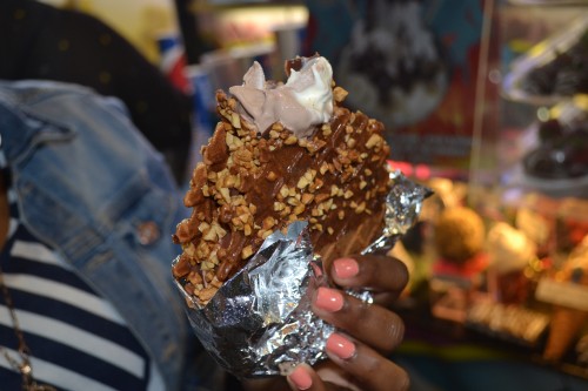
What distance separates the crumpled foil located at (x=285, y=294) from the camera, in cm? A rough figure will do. 37 cm
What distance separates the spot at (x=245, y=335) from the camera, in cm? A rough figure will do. 38 cm
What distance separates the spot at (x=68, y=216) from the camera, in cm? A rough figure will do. 49 cm
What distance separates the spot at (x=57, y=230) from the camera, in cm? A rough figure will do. 48 cm
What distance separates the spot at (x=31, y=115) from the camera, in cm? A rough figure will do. 50 cm
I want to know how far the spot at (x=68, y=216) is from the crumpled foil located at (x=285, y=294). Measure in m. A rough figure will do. 0.18 m
